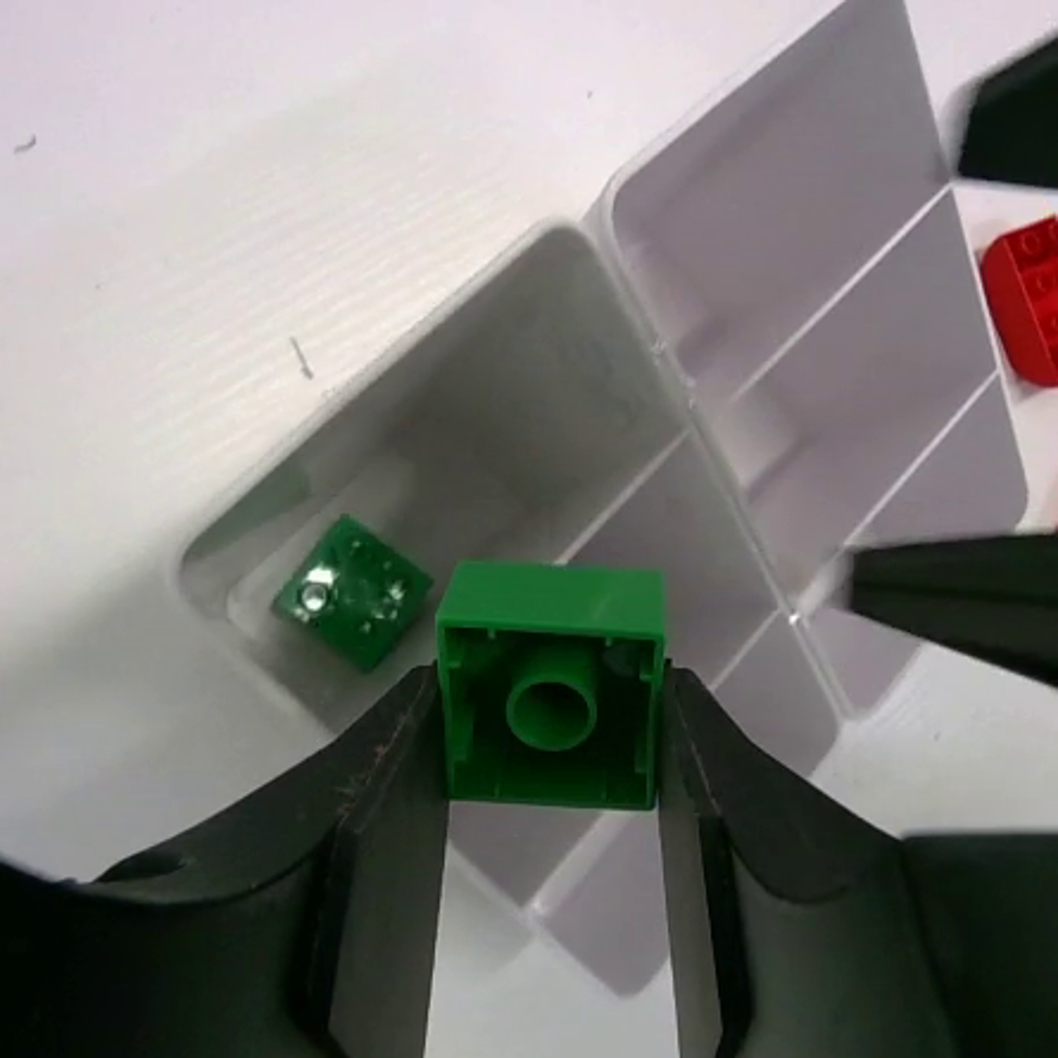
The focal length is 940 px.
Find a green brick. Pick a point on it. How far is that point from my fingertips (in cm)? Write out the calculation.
Where the fingertips would meet: at (554, 687), depth: about 14.9 cm
Green brick: at (552, 652), depth: about 13.3 cm
Ahead = object depth - fingertip depth = 13.3 - 14.9 = -1.6 cm
Right of the fingertips: about 0.1 cm
Down from the fingertips: about -0.7 cm
Total distance = sqrt(ahead^2 + right^2 + down^2) = sqrt((-1.6)^2 + 0.1^2 + (-0.7)^2) = 1.7 cm
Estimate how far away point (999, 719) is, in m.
0.358
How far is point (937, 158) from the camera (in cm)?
21.9
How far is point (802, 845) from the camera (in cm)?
7.7
